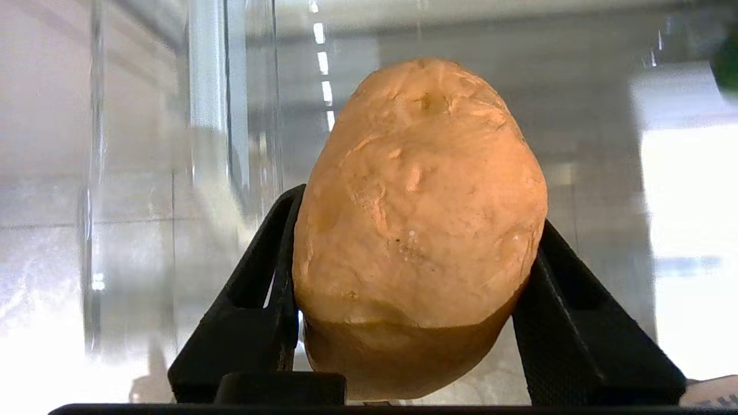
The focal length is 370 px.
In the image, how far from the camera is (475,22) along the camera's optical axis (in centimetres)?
34.3

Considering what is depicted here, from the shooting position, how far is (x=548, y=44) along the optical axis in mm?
336

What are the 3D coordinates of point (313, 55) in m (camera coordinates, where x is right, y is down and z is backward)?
(-0.054, -0.144, -0.349)

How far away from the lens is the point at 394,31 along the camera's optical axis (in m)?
0.348

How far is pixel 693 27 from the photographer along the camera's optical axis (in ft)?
1.070

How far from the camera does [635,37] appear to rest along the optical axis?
330mm

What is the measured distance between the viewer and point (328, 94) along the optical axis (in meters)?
0.345

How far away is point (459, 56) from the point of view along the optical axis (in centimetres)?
34.1

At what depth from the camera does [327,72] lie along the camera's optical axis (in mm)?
347

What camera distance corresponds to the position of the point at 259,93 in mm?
352
